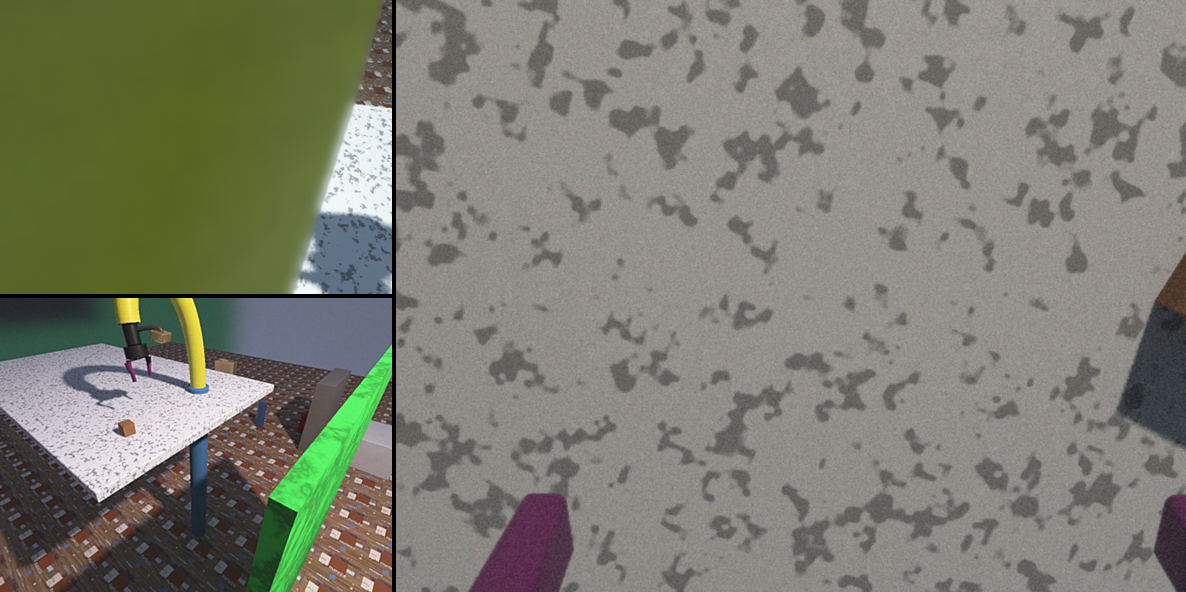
Query: So how far away from us is the point at 717,46 in this picture? Tell me briefly.
Result: Depth: 22 cm.
Query: Work out how far the point at 983,588 is from the point at 717,46. Tell me briefly.
Result: The distance is about 19 cm.
Query: Is the point at 854,531 less than 60 cm away from where the picture was taken? (yes/no)
Result: Yes.
